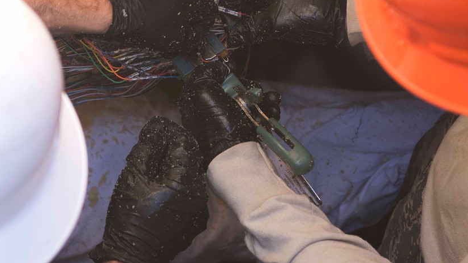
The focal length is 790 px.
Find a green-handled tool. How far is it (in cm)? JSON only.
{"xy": [261, 120], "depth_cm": 87.2}
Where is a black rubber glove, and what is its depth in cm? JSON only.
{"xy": [155, 201], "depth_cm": 82.2}
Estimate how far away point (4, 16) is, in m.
0.509
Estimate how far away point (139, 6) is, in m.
0.830
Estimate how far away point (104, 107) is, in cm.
101.4
